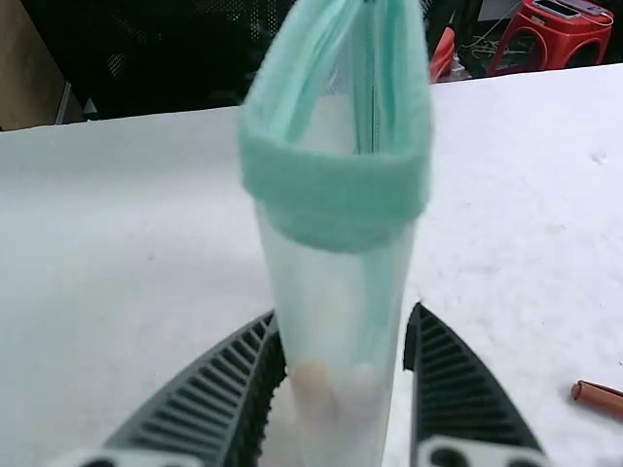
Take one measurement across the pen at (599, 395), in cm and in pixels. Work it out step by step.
Physical span ≈ 1.5 cm
Edges: (595, 409), (603, 385)
Apparent span = √((603 − 595)² + (409 − 385)²) = 25 px
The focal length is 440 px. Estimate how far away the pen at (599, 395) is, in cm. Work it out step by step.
Distance = focal length × physical span / apparent span = 440 × 1.5 / 25 = 26.4 cm
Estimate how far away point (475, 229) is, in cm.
37.0
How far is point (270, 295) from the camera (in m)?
0.32
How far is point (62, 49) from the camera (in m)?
0.59
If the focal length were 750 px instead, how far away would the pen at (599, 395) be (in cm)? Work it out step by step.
Distance = focal length × physical span / apparent span = 750 × 1.5 / 25 = 45.0 cm
